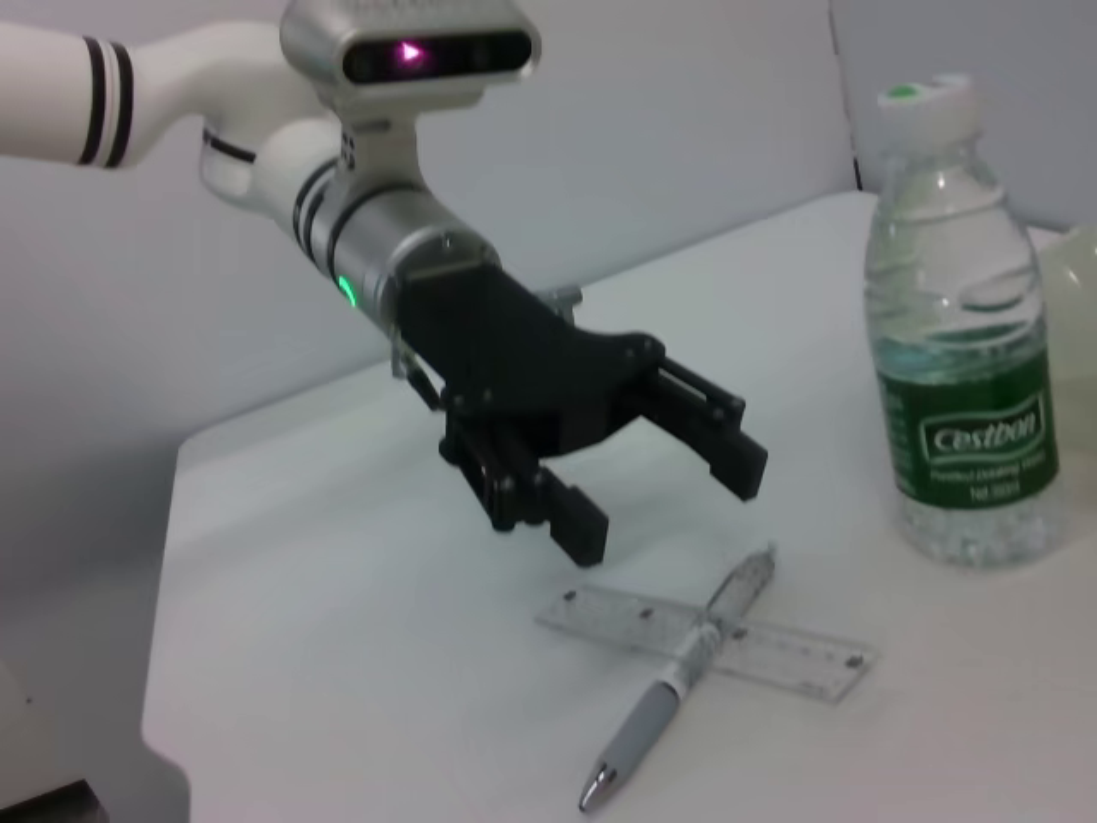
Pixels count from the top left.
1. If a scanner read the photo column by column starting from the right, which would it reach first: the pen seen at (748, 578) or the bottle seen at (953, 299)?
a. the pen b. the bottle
b
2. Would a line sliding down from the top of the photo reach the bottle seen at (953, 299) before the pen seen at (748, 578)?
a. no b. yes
b
